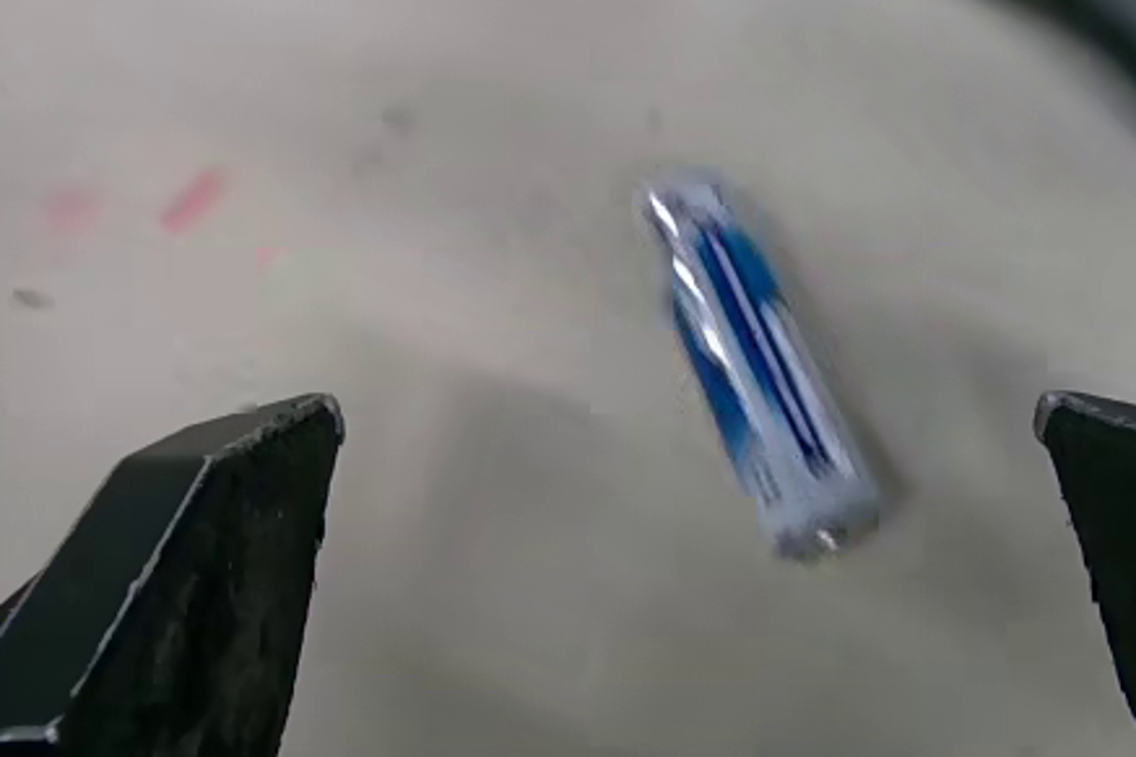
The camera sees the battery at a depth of 12 cm.
